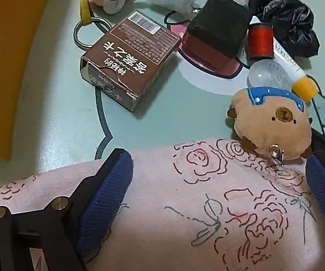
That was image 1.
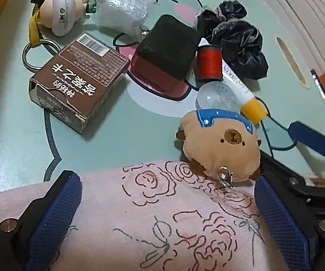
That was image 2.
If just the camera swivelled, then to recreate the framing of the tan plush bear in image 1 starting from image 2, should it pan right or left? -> Left
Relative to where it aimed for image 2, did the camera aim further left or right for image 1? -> Left
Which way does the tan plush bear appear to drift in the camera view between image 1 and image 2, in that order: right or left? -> Left
